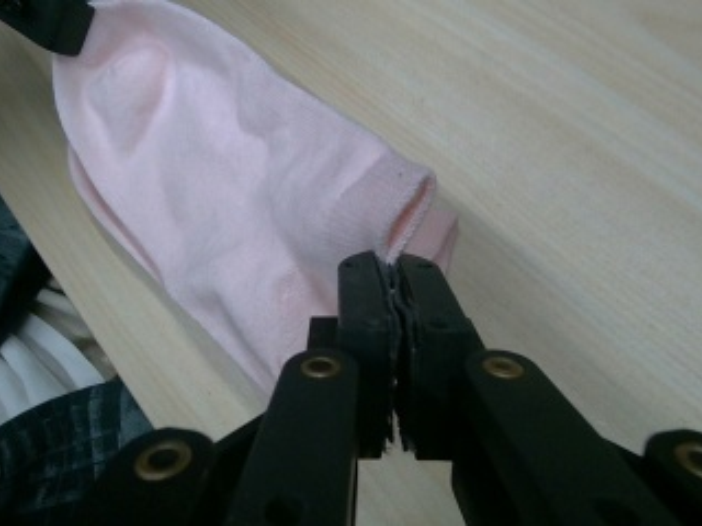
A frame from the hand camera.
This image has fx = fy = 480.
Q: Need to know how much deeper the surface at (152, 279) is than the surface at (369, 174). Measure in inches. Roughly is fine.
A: 3
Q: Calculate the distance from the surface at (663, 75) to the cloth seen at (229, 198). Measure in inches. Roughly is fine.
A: 6
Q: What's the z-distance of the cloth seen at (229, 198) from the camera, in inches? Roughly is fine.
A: 7
